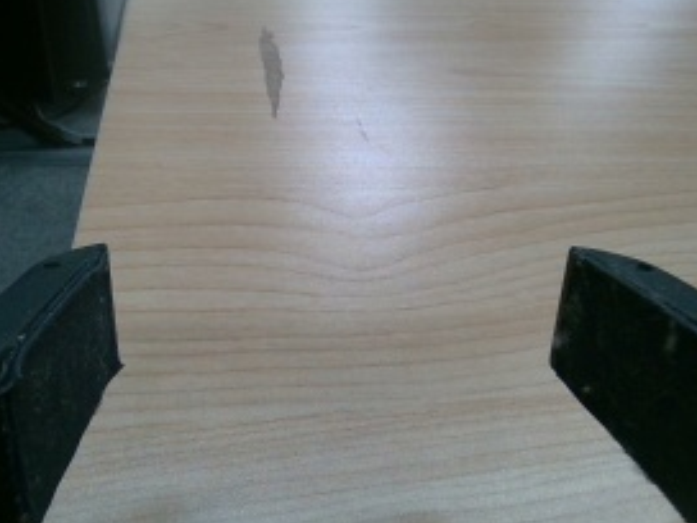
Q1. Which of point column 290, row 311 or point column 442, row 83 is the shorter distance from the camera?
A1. point column 290, row 311

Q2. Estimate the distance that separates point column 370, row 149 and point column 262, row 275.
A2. about 94 mm

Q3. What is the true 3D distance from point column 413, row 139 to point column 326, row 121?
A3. about 44 mm

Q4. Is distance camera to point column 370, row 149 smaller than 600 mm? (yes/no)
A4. yes

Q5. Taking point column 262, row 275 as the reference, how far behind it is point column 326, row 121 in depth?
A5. about 76 mm

